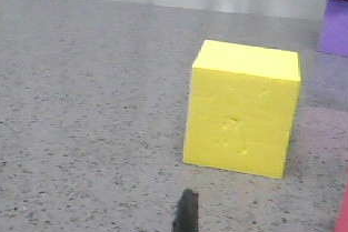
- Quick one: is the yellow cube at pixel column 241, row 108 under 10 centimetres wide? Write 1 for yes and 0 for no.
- 1
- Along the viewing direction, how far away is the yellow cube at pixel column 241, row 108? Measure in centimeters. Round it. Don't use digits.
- thirty-one centimetres
